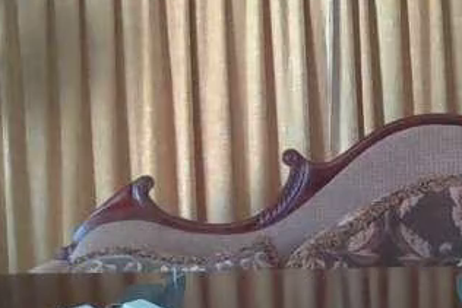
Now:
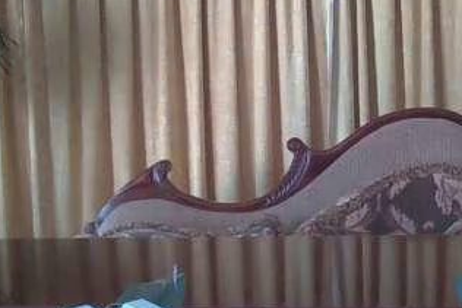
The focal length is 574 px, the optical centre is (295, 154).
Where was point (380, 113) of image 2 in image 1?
[387, 120]
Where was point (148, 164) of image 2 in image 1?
[130, 180]
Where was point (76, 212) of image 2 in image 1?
[56, 235]
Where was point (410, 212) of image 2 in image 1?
[423, 232]
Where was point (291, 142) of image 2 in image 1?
[287, 154]
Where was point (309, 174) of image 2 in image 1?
[308, 190]
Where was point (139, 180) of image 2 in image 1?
[118, 198]
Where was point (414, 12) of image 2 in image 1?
[422, 10]
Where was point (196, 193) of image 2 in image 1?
[184, 213]
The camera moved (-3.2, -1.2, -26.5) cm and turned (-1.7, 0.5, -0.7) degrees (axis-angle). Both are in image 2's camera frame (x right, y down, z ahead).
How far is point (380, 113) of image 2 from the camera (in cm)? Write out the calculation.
In image 1: (387, 120)
Lens distortion: small
Corrected for the turn = (387, 120) rotated by (1.7, -0.5, 0.7) degrees = (383, 104)
Disparity in y = 104 - 113 = -9 px, too small to triangulate
Estimated depth ≈ 285.1 cm
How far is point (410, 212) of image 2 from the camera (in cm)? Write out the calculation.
In image 1: (423, 232)
Lens distortion: small
Corrected for the turn = (423, 232) rotated by (1.7, -0.5, 0.7) degrees = (416, 216)
Disparity in x = 416 - 410 = 6 px, too small to triangulate
Estimated depth ≈ 202.7 cm
